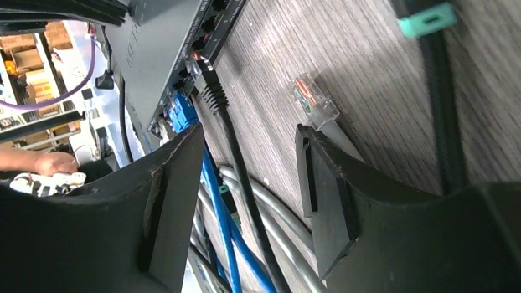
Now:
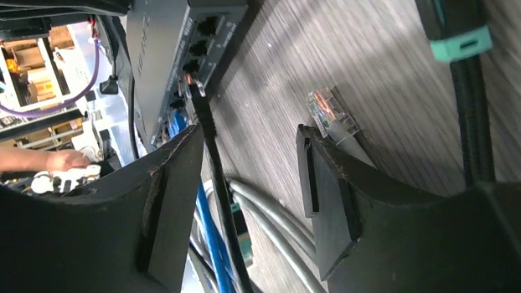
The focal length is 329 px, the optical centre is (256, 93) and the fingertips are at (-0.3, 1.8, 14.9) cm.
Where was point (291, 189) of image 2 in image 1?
[274, 167]
